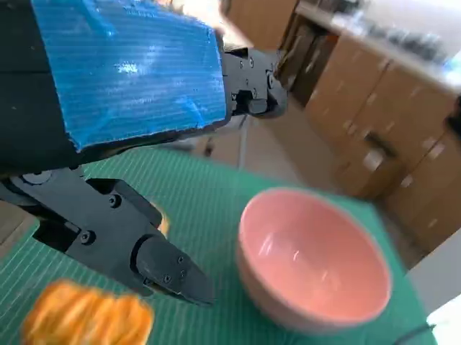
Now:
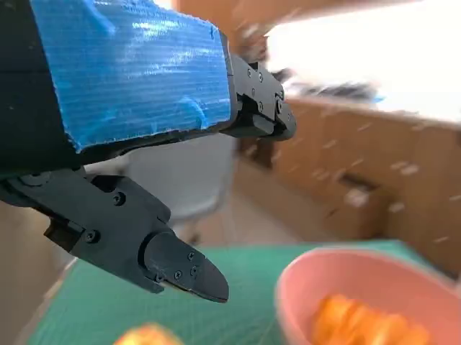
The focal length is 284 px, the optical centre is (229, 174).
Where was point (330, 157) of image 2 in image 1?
[366, 113]
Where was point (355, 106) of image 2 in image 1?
[416, 66]
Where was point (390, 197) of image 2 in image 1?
[403, 168]
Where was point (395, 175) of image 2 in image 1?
[420, 150]
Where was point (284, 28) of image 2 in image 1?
out of view
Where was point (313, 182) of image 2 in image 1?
[339, 132]
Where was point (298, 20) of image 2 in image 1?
out of view
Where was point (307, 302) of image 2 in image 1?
[264, 228]
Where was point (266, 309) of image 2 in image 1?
[234, 223]
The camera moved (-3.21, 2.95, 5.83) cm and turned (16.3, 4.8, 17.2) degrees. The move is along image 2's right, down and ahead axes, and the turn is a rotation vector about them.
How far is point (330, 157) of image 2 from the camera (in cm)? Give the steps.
In image 1: (366, 113)
Lens distortion: small
With the camera's turn undone = (366, 113) rotated by (-16.3, -4.8, -17.2) degrees = (323, 163)
Parallax in x = 323 - 330 = -7 px, too small to triangulate
Estimated depth: about 200.7 cm
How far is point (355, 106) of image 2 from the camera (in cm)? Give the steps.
In image 1: (416, 66)
Lens distortion: small
With the camera's turn undone = (416, 66) rotated by (-16.3, -4.8, -17.2) degrees = (347, 113)
Parallax in x = 347 - 355 = -8 px, too small to triangulate
Estimated depth: about 181.7 cm
